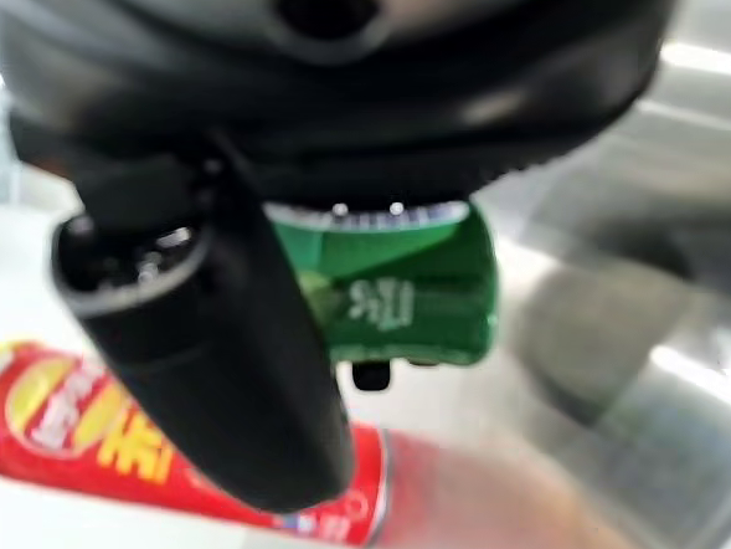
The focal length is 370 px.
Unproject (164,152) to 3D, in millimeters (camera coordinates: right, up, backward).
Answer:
(-28, 17, -52)

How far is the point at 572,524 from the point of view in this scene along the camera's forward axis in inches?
5.08

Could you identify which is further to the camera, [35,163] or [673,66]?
[673,66]

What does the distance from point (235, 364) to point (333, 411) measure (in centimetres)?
2.6

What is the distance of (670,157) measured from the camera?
131mm

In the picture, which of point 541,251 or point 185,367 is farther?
point 541,251

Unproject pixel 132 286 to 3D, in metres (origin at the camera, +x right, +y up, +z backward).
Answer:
(-0.032, -0.002, -0.050)

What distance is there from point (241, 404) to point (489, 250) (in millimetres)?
64

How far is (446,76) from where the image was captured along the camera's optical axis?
0.155ft

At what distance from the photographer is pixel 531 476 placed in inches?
5.78

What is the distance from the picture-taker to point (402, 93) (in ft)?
0.154

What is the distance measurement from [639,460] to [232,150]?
13.7 cm

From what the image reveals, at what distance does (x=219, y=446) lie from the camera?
6.3cm

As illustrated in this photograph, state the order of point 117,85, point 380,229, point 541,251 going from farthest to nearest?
point 541,251 → point 380,229 → point 117,85

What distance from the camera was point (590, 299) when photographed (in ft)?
0.457

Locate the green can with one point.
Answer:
[399,297]

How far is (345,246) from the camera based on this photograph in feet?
0.299

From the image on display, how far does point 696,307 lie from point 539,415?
0.221 feet
